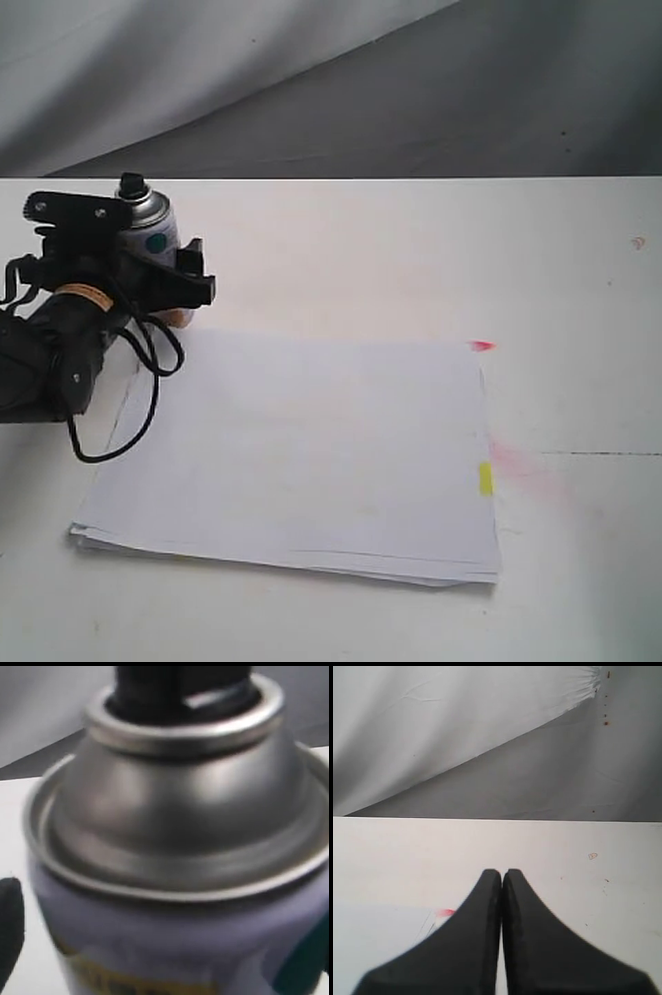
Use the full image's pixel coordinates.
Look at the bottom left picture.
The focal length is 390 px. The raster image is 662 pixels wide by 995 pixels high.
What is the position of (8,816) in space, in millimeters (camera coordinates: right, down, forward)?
(-117, -11, 298)

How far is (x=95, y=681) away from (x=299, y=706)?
31.6 centimetres

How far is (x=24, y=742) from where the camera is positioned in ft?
1.88

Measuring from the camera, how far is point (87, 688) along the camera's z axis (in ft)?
1.77

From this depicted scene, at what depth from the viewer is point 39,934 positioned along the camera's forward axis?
208 mm

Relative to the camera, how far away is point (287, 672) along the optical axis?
1.902ft

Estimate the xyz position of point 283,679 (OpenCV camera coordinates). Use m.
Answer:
(0.177, -0.225, 0.585)

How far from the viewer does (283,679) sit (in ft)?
1.92

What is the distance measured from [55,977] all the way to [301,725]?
57.5cm

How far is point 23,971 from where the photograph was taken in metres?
0.19

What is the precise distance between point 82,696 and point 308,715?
35.2 cm

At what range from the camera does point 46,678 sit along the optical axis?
20.62 inches

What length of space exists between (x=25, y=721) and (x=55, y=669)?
8.7 centimetres

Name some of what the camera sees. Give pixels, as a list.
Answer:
- can (189, 880)

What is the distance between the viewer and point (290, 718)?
0.62m
